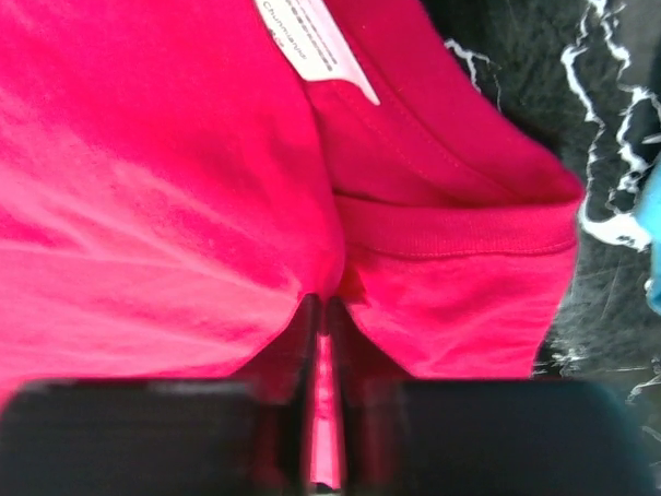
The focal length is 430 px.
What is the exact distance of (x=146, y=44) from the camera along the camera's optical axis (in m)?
0.104

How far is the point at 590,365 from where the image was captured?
19.9 cm

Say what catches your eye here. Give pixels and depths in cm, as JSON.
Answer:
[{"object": "red t-shirt", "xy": [138, 200], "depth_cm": 13.7}, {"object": "white neck label", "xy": [313, 36], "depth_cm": 8.8}]

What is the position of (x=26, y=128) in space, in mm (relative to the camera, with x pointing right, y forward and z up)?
(-88, 122, 35)

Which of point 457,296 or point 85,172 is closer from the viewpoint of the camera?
point 85,172

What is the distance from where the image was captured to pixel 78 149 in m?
0.126

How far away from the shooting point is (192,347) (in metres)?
0.222

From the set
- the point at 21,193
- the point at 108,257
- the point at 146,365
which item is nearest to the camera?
the point at 21,193

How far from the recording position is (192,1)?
0.312ft

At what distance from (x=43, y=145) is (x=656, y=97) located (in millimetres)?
168

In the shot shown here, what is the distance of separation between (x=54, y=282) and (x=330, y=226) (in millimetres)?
139

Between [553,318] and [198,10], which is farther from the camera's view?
[553,318]

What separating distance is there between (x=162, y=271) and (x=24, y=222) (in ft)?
0.168

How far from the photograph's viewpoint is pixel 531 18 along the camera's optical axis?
0.317 ft

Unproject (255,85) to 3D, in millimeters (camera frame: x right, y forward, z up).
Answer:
(-19, 109, 42)

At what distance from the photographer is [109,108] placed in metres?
0.117

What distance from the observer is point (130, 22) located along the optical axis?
0.100m
